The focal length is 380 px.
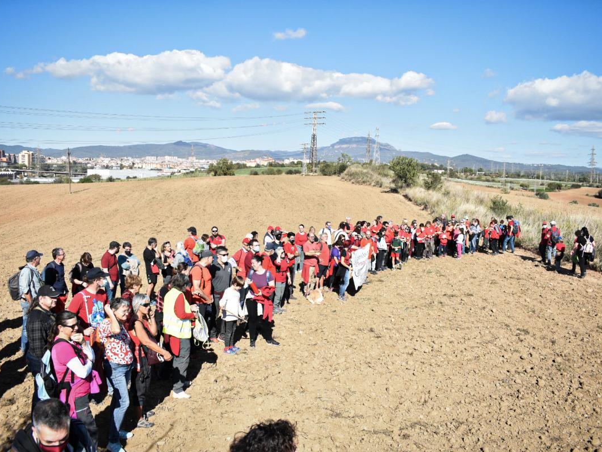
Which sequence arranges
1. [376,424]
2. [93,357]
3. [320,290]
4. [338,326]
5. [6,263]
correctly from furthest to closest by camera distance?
[6,263] > [320,290] > [338,326] > [376,424] > [93,357]

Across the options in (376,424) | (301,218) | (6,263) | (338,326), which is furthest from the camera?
(301,218)

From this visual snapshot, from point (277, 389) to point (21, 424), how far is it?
3877mm

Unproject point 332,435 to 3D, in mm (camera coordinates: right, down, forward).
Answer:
(455, 3024, 5465)

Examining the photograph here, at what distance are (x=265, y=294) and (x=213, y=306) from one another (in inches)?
56.0

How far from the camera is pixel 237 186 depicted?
38.8m

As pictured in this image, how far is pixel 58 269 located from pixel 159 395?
11.4 ft

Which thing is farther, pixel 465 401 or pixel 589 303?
pixel 589 303

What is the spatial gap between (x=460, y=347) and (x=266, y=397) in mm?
4584

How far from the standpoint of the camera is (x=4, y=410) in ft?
19.1

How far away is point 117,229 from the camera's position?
22885 mm

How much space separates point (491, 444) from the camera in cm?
542

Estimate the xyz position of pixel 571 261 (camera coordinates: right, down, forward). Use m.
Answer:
(12.17, 1.62, 17.20)

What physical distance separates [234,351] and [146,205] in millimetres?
25201

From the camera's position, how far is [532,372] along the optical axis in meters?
7.44

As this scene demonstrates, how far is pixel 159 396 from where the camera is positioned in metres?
6.34

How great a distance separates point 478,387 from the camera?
6829mm

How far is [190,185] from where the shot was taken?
40379mm

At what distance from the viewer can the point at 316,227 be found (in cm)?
2419

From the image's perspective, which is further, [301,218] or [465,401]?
[301,218]

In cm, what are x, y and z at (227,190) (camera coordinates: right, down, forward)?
(-709, -340, 3630)

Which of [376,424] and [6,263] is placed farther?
[6,263]

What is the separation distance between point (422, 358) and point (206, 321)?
4.68 m
